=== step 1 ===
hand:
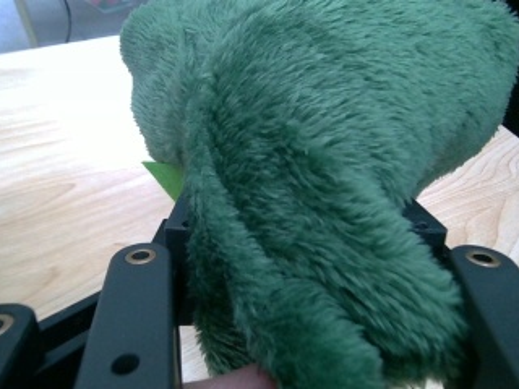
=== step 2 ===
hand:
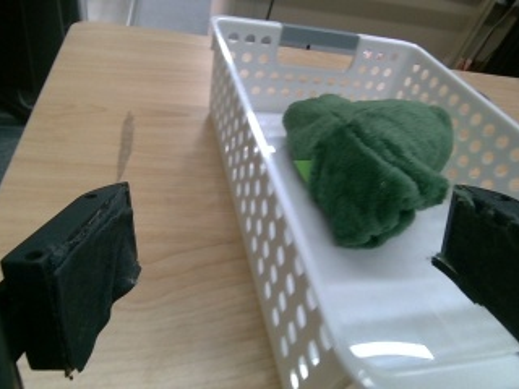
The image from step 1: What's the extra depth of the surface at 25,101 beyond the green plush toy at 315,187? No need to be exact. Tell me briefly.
23 cm.
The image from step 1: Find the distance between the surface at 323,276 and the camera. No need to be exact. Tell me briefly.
6 cm, roughly.
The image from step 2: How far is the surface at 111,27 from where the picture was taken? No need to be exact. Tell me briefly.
Around 42 cm.
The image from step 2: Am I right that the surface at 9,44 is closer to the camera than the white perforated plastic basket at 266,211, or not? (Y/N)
N
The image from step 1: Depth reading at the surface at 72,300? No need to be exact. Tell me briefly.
Estimated at 20 cm.
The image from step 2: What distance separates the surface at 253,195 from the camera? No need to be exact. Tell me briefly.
Its depth is about 20 cm.
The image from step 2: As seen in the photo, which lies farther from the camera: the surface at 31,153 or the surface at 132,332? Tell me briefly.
The surface at 31,153 is more distant.
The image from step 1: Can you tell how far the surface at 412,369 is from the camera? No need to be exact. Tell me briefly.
Depth: 6 cm.
